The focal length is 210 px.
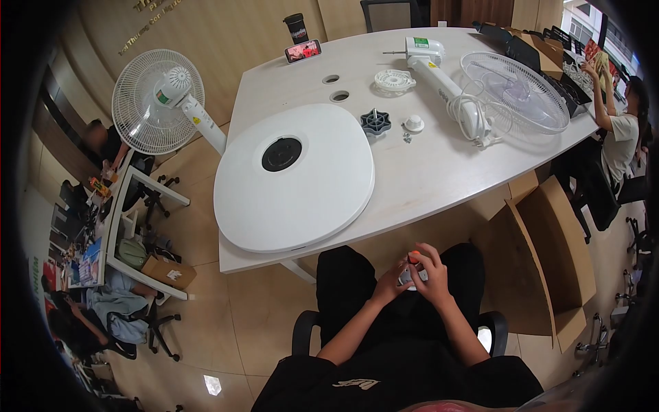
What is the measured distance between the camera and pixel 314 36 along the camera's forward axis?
4.360 feet

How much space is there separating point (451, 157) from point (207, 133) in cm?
79.8

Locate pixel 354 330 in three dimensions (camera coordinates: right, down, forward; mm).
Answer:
(36, 348, 443)

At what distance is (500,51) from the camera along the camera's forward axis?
2.233ft

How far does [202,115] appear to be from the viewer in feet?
2.011

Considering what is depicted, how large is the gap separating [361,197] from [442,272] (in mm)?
250

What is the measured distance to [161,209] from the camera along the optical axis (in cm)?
140.7

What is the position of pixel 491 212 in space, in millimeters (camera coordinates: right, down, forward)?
(761, 107, 859)

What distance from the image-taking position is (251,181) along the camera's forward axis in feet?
1.466

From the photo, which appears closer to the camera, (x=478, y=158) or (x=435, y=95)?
(x=478, y=158)

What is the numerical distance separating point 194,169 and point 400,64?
1819 mm

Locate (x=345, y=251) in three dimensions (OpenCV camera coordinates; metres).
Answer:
(0.022, 0.222, 0.753)

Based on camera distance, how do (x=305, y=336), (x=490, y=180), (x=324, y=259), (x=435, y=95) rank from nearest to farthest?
(x=490, y=180)
(x=305, y=336)
(x=435, y=95)
(x=324, y=259)

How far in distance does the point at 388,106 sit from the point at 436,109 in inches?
5.39

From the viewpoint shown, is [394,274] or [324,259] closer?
[394,274]

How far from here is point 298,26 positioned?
674 millimetres

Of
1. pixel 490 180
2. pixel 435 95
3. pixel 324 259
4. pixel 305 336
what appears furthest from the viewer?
pixel 324 259

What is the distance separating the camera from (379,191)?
42.4cm

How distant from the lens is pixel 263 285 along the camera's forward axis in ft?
3.566

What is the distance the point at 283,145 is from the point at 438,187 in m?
0.366

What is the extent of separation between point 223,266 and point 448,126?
63.7 centimetres

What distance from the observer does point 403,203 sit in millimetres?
405

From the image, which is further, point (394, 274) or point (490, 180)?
point (394, 274)
